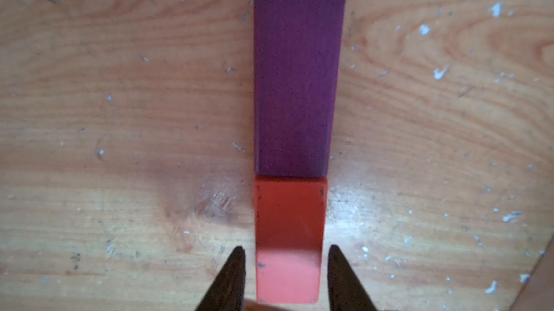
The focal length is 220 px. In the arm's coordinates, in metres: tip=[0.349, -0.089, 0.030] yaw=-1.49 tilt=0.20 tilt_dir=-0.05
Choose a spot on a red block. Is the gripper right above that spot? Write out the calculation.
Red block: pixel (287, 239)
Going straight down, the gripper lands at: (286, 257)
Gap right in the image ≈ 0.000 m
Gap up in the image ≈ 0.012 m
Image right, in the arm's axes = (cos(yaw), sin(yaw)) = (cos(-1.49), sin(-1.49)) = (0.081, -0.997)
Image up, in the arm's axes = (-sin(yaw), cos(yaw)) = (0.997, 0.081)
Move = gap right × image right + gap up × image up = 0.000 × (0.081, -0.997) + 0.012 × (0.997, 0.081) = (0.012, 0.001) m
Goal = tip + move = (0.349, -0.089) + (0.012, 0.001) = (0.361, -0.088) m
Length of the move = √(0.012² + 0.001²) = 0.012 m
Lined up (within 0.02 m)? 0.012 < 0.02, so yes
